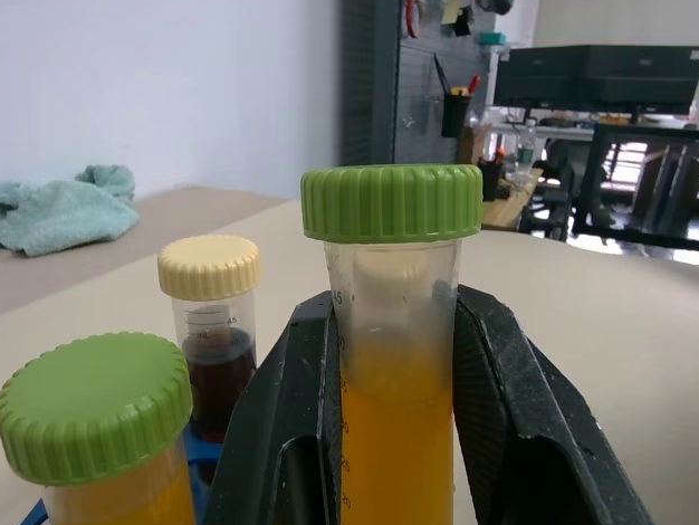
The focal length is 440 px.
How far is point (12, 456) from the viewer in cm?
8.5

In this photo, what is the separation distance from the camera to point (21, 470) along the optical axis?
8.5 cm

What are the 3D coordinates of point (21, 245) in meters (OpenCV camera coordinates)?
(-0.336, -0.018, 0.449)

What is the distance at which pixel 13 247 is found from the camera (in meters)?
0.46

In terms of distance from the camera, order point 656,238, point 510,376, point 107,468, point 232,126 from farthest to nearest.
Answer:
point 656,238
point 232,126
point 107,468
point 510,376

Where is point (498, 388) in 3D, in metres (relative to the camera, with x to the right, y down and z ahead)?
(0.021, 0.018, 0.063)

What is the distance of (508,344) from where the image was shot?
0.231ft

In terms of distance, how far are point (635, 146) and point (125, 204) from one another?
1286 mm

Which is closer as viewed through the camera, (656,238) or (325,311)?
(325,311)

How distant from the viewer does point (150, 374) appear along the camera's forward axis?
97 mm

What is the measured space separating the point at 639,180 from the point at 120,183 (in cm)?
130.1

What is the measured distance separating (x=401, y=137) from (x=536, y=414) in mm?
1096

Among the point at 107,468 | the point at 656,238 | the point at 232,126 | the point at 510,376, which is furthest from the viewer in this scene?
the point at 656,238

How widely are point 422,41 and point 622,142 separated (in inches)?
24.90

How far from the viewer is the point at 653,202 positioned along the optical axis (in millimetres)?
1231

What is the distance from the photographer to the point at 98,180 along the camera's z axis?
22.52 inches

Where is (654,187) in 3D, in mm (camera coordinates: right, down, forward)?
(850, -210, 1218)

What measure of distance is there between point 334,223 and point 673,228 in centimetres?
147.0

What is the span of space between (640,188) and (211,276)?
141.1cm

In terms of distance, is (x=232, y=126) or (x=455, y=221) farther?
(x=232, y=126)

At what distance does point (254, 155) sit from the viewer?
0.88 m

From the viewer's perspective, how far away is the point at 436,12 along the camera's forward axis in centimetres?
113.1

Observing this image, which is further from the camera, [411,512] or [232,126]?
[232,126]
